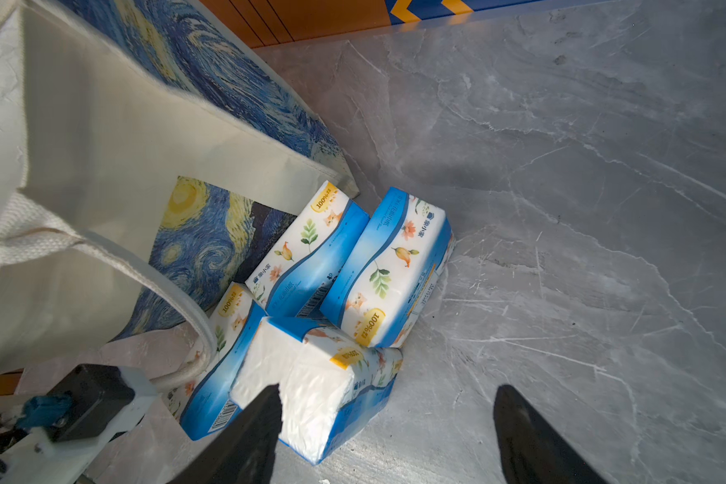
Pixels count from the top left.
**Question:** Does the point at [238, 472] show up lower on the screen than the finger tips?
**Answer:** yes

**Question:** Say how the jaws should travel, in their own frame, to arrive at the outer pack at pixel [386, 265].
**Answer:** left 0.2in / down 1.6in / forward 6.0in

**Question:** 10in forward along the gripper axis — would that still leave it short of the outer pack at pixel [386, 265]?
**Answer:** no

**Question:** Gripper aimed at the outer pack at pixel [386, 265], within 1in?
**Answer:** no

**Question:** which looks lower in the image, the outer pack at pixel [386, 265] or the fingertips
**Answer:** the fingertips

